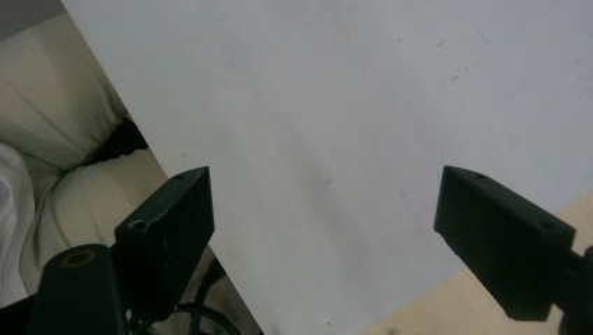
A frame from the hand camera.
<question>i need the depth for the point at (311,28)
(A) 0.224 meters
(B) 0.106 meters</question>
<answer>A</answer>
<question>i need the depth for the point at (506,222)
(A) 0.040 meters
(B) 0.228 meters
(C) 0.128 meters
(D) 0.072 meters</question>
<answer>D</answer>
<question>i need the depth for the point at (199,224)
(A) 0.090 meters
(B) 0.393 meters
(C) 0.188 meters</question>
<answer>A</answer>
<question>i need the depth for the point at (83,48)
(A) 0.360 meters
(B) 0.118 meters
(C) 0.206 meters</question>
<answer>A</answer>
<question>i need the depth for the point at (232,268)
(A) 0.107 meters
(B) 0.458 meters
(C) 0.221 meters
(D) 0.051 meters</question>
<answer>C</answer>
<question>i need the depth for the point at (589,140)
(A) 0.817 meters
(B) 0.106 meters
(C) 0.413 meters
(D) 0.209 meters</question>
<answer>D</answer>
